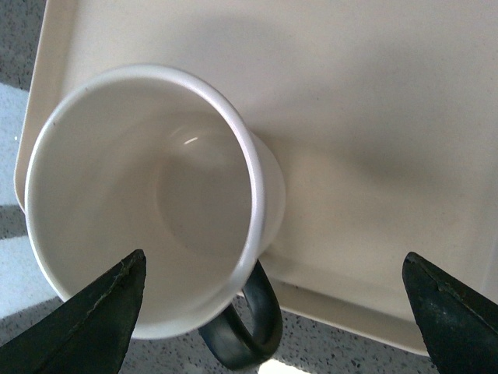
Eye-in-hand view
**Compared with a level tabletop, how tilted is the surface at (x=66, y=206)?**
80°.

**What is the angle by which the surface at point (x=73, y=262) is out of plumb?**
13°.

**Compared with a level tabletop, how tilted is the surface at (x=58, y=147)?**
84°.

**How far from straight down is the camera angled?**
14°.

